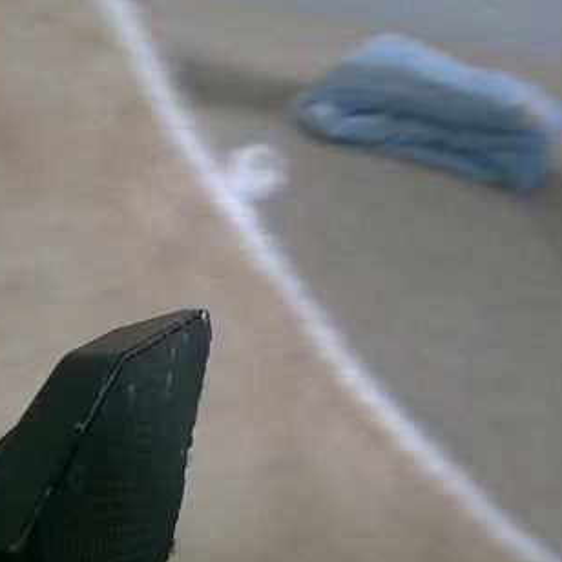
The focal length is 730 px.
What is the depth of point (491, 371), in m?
0.271
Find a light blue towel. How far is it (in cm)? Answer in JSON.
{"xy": [398, 97], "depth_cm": 43.1}
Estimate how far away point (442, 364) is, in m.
0.269
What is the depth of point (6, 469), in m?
0.062
